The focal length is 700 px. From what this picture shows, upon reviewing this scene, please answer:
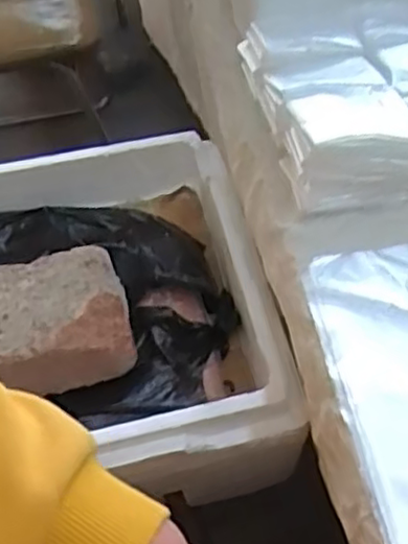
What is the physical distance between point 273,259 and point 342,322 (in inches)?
3.50

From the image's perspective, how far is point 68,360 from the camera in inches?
20.51

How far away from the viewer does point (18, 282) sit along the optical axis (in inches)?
22.24

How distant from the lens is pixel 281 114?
52.8cm

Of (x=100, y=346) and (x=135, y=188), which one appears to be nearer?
(x=100, y=346)

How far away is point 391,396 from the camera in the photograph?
402 mm

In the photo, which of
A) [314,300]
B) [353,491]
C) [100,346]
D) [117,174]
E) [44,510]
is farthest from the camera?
[117,174]

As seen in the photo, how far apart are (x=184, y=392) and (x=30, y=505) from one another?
239 millimetres

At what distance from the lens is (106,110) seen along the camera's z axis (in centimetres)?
151.7

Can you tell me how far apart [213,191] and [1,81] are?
91.3 centimetres

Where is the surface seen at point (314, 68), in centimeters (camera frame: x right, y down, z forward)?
(8.8, -16.0, 56.2)

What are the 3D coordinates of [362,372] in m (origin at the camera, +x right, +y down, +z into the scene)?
(0.096, 0.061, 0.416)

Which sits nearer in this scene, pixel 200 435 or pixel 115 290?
pixel 200 435

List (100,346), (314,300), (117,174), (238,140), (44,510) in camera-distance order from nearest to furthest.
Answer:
(44,510) → (314,300) → (100,346) → (238,140) → (117,174)

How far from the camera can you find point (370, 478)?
37.4 centimetres

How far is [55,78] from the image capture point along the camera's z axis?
4.630 feet

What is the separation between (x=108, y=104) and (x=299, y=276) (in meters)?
1.125

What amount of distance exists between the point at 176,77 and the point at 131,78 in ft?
0.330

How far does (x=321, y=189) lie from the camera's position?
50.8 centimetres

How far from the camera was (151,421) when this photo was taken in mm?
490

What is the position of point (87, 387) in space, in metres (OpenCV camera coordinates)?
(-0.088, 0.089, 0.539)

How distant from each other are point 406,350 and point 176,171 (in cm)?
32.8
